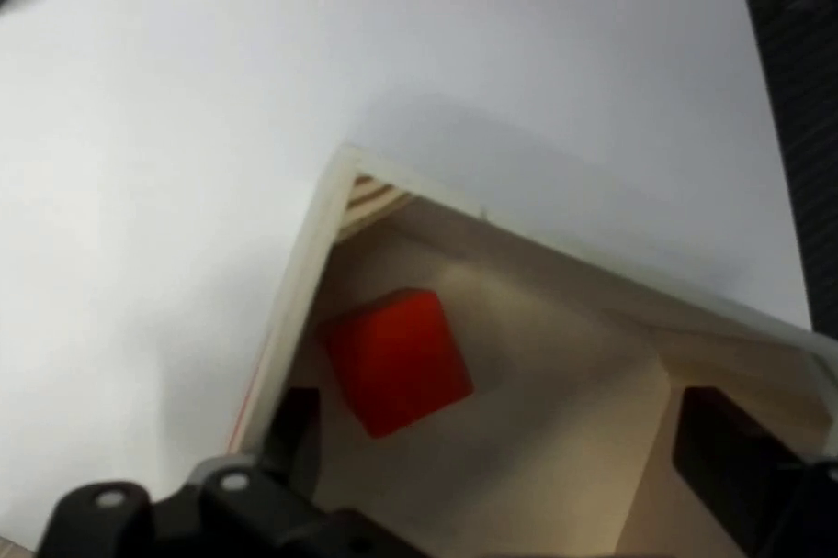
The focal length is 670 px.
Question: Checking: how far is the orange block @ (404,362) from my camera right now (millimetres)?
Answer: 182 millimetres

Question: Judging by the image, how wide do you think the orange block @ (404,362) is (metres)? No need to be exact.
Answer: 0.03 metres

